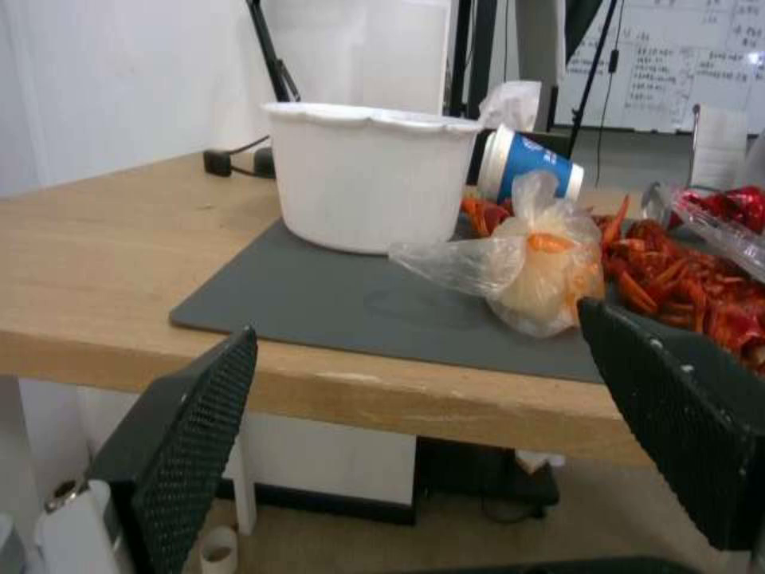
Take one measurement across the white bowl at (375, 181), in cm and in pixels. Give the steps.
Actual span ≈ 17.9 cm
Edge pixels: (275, 171), (462, 190)
Span in pixels = √((462 − 275)² + (190 − 171)²) = 188 px
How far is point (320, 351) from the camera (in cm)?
23.2
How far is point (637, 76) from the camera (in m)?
2.27
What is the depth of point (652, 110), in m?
2.33
